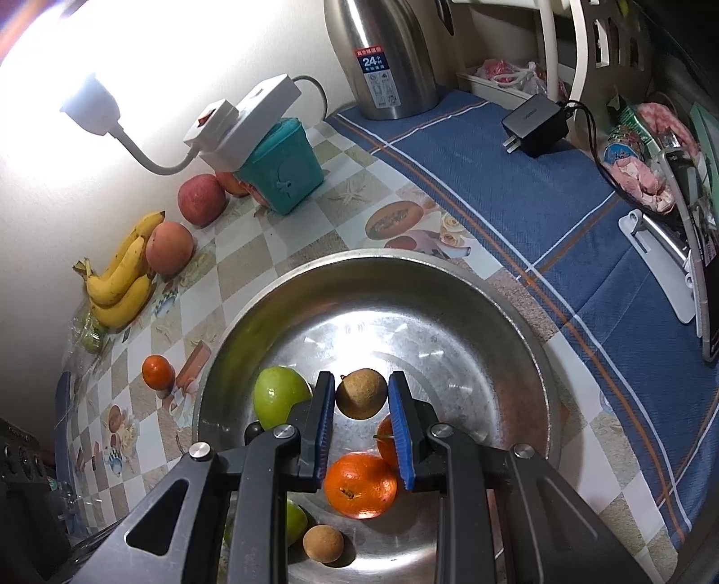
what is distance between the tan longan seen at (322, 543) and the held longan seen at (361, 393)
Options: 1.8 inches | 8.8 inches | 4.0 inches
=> 4.0 inches
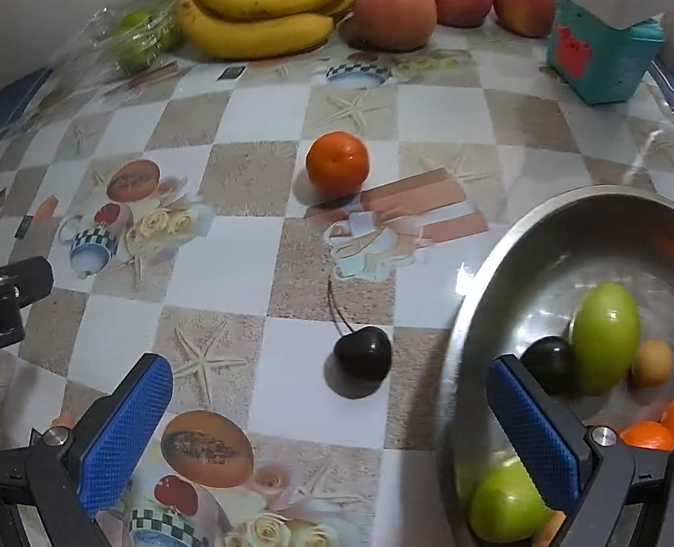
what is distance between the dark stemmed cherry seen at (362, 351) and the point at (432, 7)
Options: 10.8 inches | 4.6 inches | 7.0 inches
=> 10.8 inches
